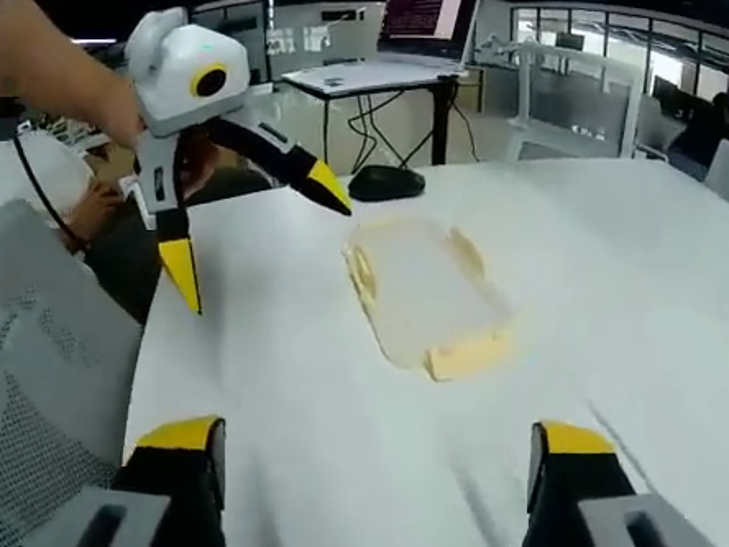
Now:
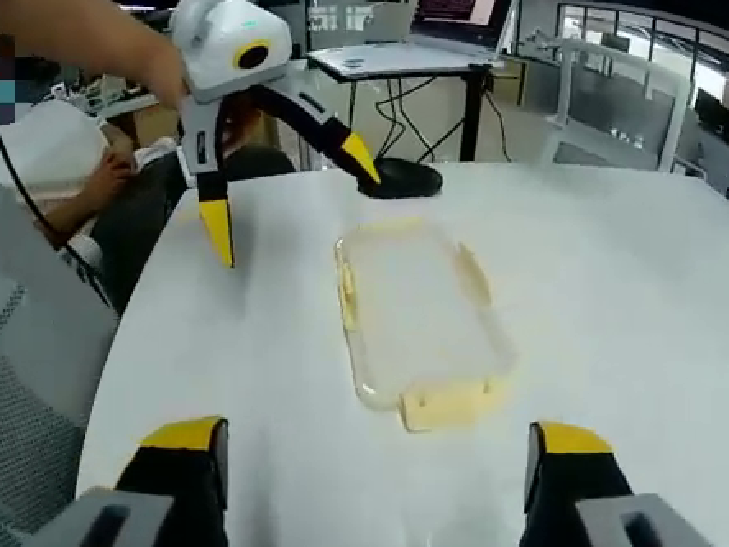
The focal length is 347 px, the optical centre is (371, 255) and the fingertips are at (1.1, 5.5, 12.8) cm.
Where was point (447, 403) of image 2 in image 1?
[465, 353]
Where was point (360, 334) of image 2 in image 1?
[378, 307]
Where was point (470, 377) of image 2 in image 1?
[479, 332]
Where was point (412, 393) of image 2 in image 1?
[436, 347]
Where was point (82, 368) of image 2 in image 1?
[107, 388]
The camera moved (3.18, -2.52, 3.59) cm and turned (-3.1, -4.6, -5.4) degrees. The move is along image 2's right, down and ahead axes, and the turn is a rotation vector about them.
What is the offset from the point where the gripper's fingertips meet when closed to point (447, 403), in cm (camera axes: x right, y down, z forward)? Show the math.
Match in image 1: (465, 353)
Lens distortion: too large to triangulate
Estimated depth ≈ 18.4 cm
Right of the camera ≈ 4.4 cm
Down from the camera ≈ 8.5 cm
Offset = (right, down, depth) − fingertips = (4.4, 8.5, 18.4) − (1.1, 5.5, 12.8) = (3.3, 3.0, 5.6) cm
Between the fingers? no
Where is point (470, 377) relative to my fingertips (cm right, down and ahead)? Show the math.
Match in image 1: (479, 332)
Lens distortion: too large to triangulate
Estimated depth ≈ 20.9 cm
Right of the camera ≈ 6.4 cm
Down from the camera ≈ 7.9 cm
Offset = (right, down, depth) − fingertips = (6.4, 7.9, 20.9) − (1.1, 5.5, 12.8) = (5.3, 2.4, 8.1) cm
Between the fingers? no
